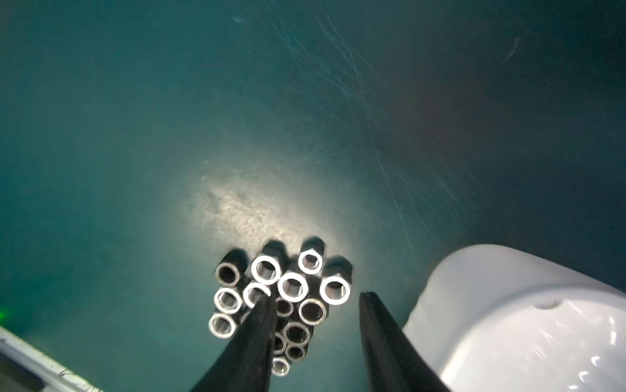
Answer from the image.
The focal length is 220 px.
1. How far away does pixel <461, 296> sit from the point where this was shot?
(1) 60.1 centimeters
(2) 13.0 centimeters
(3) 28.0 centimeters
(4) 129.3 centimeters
(2)
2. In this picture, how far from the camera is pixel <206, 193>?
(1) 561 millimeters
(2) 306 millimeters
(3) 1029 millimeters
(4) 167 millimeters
(4)
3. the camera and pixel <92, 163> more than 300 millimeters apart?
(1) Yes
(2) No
(2)
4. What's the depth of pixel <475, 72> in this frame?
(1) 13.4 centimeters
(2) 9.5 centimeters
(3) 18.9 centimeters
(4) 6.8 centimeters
(1)
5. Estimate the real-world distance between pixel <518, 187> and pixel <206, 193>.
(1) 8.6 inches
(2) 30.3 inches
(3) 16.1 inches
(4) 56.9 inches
(1)
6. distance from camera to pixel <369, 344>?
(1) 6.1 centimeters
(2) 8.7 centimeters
(2)
